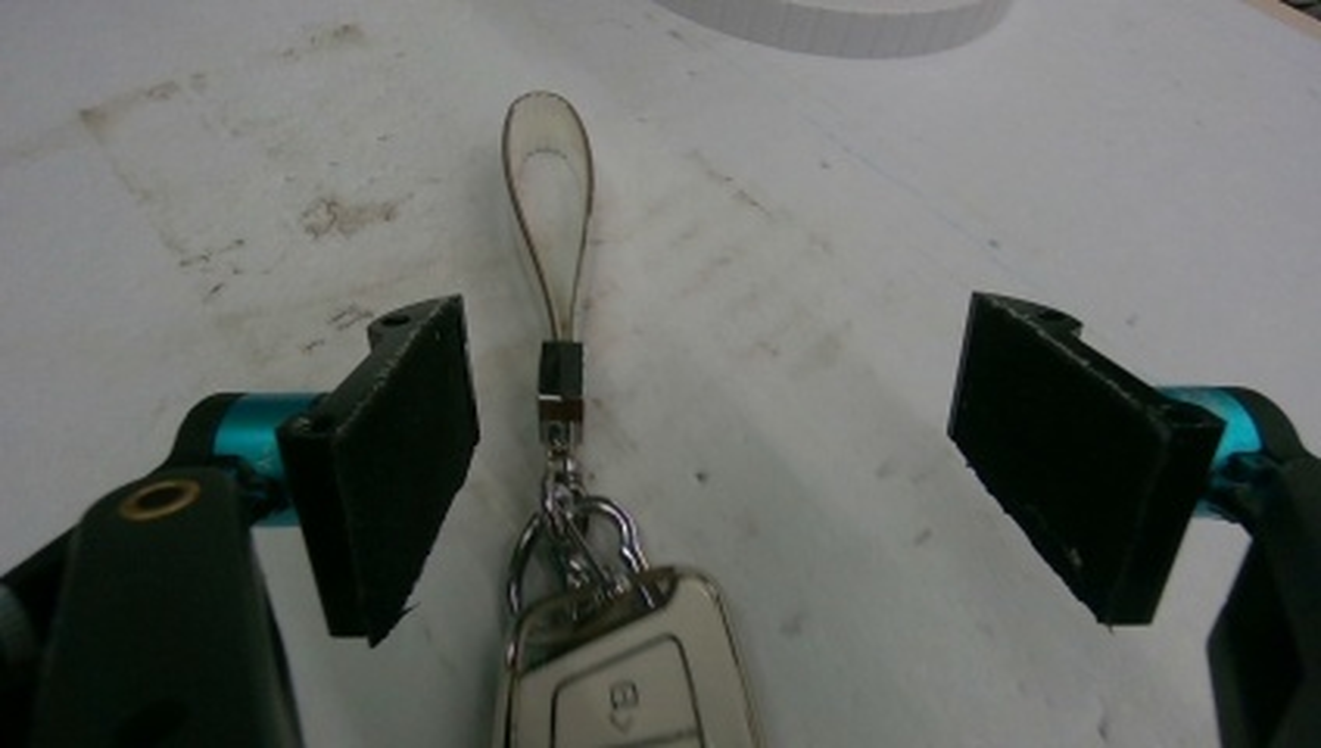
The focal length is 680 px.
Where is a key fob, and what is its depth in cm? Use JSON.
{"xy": [621, 665], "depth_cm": 9.9}
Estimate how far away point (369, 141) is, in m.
0.177
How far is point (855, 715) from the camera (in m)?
0.114
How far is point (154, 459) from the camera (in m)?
0.125
